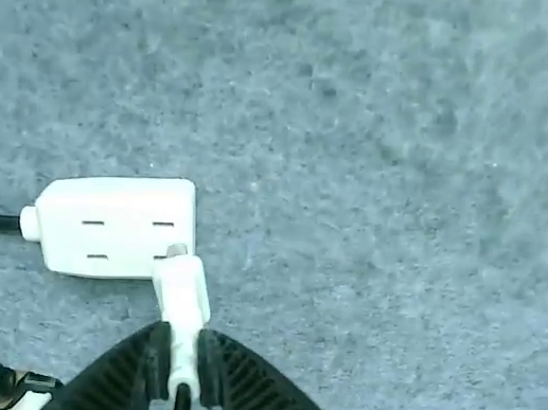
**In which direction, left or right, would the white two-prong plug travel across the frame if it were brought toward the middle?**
right

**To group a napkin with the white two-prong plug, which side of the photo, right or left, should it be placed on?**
left

